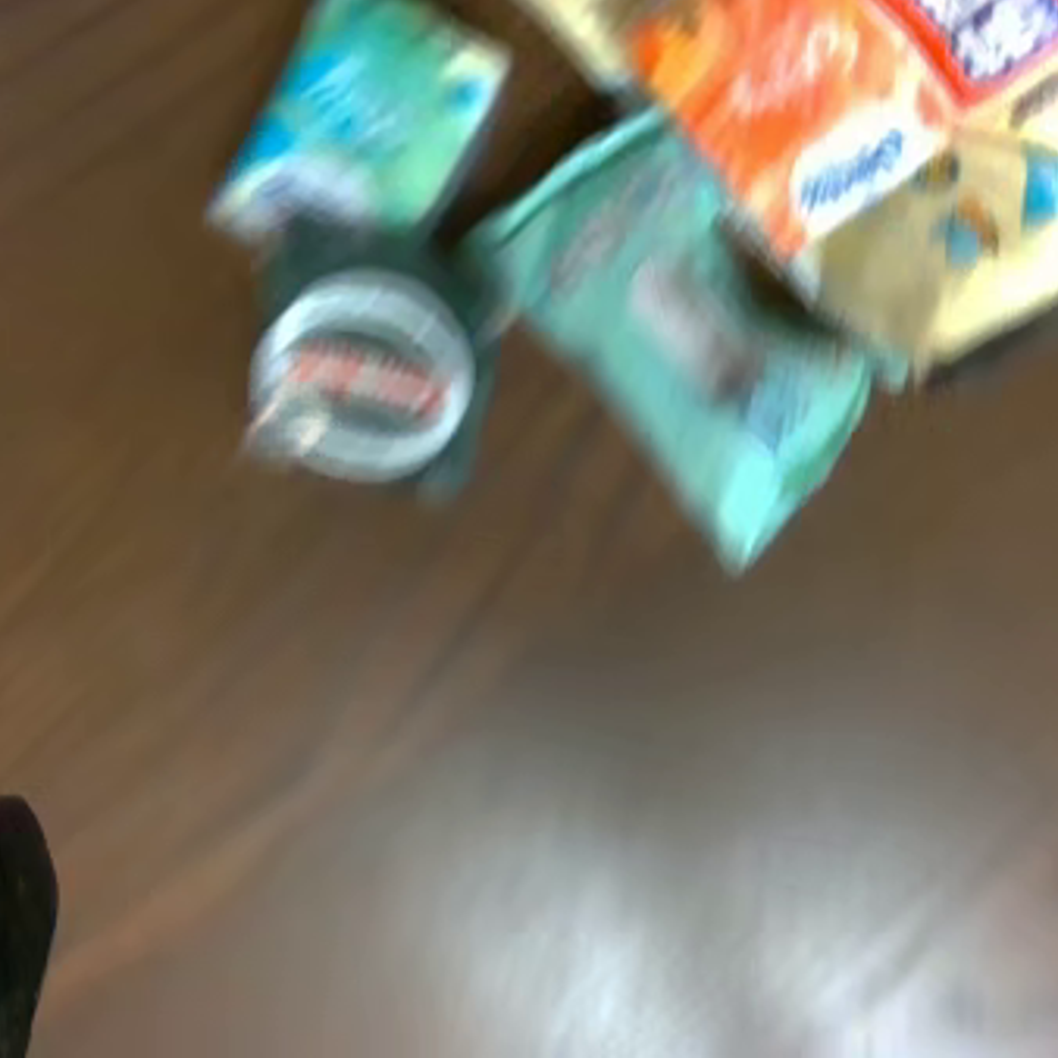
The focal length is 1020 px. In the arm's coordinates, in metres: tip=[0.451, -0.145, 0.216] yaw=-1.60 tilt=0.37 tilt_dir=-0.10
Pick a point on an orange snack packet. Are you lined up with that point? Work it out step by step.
Orange snack packet: pixel (784, 67)
Where the gripper would land: (527, 557)
Offset right in the image ≈ 0.063 m
Offset up in the image ≈ 0.130 m
Image right, in the arm's axes = (cos(yaw), sin(yaw)) = (cos(-1.60), sin(-1.60)) = (-0.029, -1.000)
Image up, in the arm's axes = (-sin(yaw), cos(yaw)) = (1.000, -0.029)
Move = offset right * image right + offset up * image up = 0.063 * (-0.029, -1.000) + 0.130 * (1.000, -0.029) = (0.128, -0.067) m
Goal = tip + move = (0.451, -0.145) + (0.128, -0.067) = (0.579, -0.212) m
Distance to move = sqrt(0.128^2 + (-0.067)^2) = 0.144 m
Lined up (within 0.02 m)? 0.144 >= 0.02, so no
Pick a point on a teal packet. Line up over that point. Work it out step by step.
Teal packet: pixel (734, 389)
Where the gripper would land: (527, 557)
Offset right in the image ≈ 0.057 m
Offset up in the image ≈ 0.051 m
Image right, in the arm's axes = (cos(yaw), sin(yaw)) = (cos(-1.60), sin(-1.60)) = (-0.029, -1.000)
Image up, in the arm's axes = (-sin(yaw), cos(yaw)) = (1.000, -0.029)
Move = offset right * image right + offset up * image up = 0.057 * (-0.029, -1.000) + 0.051 * (1.000, -0.029) = (0.049, -0.058) m
Goal = tip + move = (0.451, -0.145) + (0.049, -0.058) = (0.500, -0.203) m
Distance to move = sqrt(0.049^2 + (-0.058)^2) = 0.076 m
Lined up already (within 0.02 m)? 0.076 >= 0.02, so no
